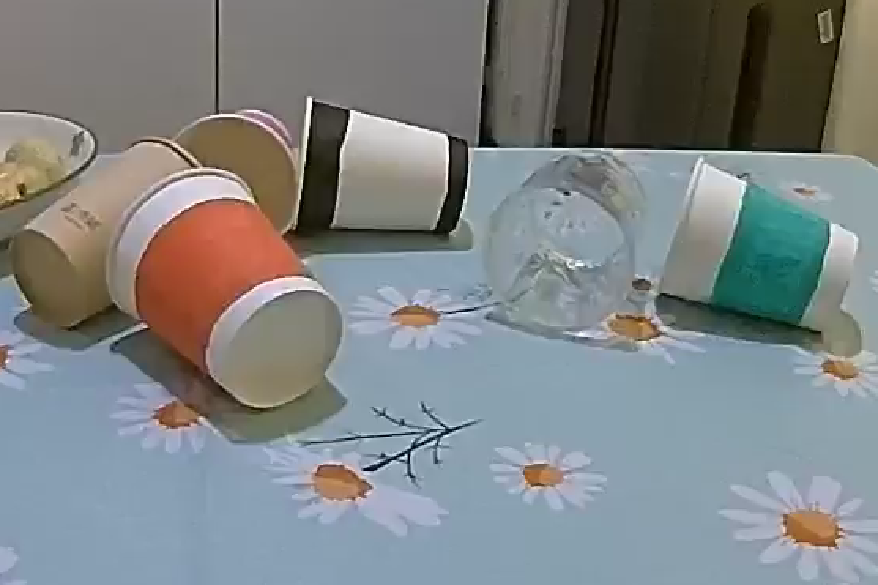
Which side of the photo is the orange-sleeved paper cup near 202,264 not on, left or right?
right

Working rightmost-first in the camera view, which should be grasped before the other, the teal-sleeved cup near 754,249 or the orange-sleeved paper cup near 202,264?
the teal-sleeved cup

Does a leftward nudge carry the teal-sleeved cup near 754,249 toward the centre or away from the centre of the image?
toward the centre

